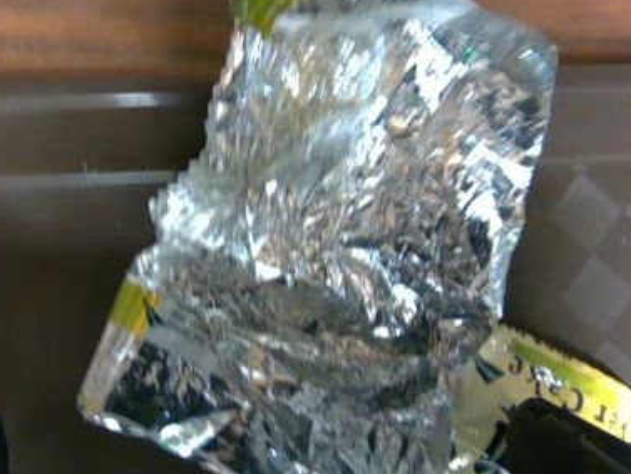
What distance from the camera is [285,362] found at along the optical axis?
0.310 ft

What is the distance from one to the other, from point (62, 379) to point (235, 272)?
0.045 meters

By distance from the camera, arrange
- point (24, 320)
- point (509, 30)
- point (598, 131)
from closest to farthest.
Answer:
1. point (509, 30)
2. point (24, 320)
3. point (598, 131)

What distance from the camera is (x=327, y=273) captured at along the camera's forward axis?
3.47 inches

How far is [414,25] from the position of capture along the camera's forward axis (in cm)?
8.2

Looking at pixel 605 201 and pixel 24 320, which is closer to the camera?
pixel 24 320

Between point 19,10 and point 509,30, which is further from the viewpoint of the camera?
point 19,10

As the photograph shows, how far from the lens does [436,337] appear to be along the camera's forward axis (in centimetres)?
9.4

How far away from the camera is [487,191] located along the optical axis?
8.8cm

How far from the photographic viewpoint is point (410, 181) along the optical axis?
87 millimetres

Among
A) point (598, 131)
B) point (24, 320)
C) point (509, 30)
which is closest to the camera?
point (509, 30)

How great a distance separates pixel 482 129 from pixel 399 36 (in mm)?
19

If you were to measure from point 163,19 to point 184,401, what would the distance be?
0.084 m

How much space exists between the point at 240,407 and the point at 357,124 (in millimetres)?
52

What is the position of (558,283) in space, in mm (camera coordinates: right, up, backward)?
(52, -10, -125)

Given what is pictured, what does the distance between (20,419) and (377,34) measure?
0.315ft

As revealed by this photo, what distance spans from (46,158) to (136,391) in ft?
0.173

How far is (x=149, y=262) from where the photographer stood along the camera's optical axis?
9.2cm

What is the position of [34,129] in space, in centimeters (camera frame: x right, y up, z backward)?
(-5.9, 2.2, -10.7)

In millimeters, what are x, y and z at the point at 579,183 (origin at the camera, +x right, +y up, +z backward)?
(59, 12, -130)

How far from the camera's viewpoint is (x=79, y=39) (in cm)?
11.6

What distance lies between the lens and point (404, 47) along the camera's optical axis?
8.2 centimetres
